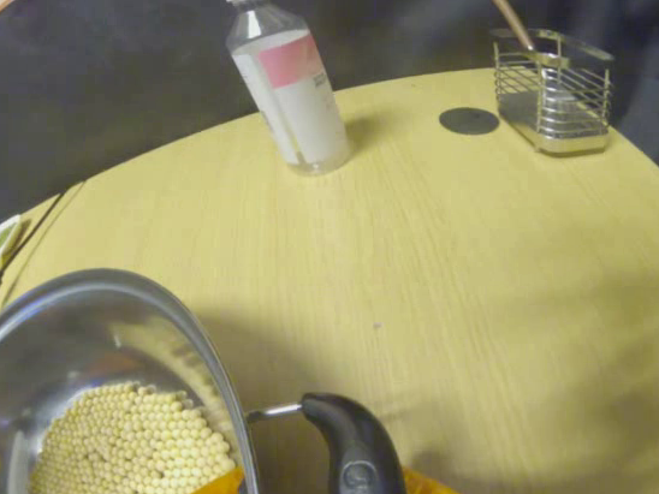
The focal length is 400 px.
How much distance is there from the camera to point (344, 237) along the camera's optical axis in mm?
262

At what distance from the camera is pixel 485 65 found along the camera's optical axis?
41.1 centimetres

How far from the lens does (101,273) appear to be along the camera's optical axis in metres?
0.17

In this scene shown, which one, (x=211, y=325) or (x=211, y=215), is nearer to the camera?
(x=211, y=325)

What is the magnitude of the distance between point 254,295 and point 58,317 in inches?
5.10

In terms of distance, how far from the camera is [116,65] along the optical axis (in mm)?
368

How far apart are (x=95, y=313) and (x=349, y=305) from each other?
147mm

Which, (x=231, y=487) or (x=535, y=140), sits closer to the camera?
(x=231, y=487)

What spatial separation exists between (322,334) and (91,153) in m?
0.47

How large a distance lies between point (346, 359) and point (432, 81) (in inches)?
15.09

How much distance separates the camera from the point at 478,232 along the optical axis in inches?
9.20

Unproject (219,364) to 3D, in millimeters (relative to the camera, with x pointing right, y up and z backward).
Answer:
(-37, -44, -120)

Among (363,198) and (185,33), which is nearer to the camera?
(363,198)

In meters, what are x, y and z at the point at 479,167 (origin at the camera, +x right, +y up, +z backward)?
(0.115, 0.073, -0.278)

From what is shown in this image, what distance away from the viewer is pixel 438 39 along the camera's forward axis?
0.38m

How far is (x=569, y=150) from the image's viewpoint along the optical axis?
0.826 feet

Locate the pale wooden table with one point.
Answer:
(509, 284)

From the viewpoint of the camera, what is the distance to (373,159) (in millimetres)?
318
